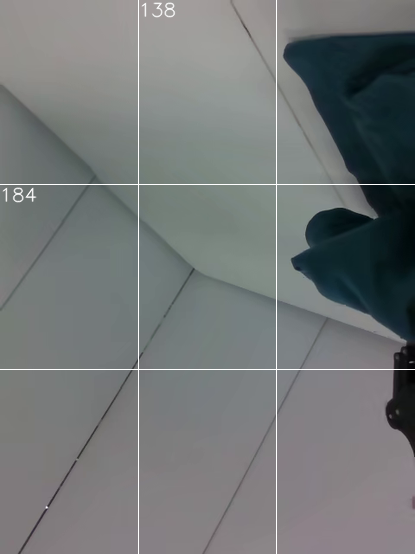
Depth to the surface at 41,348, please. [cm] About 105.6 centimeters.
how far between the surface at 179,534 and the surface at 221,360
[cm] About 35.8 centimeters.
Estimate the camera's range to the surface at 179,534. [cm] About 102.6 centimeters.
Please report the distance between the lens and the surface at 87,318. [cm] About 112.5 centimeters.
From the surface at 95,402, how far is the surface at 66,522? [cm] About 24.6 centimeters.
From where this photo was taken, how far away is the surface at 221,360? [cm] About 118.1 centimeters.
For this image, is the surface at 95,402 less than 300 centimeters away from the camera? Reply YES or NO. YES.
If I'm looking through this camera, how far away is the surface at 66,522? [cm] About 110.8 centimeters.
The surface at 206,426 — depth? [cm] About 111.4 centimeters.
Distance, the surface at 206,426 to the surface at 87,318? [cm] About 34.2 centimeters.
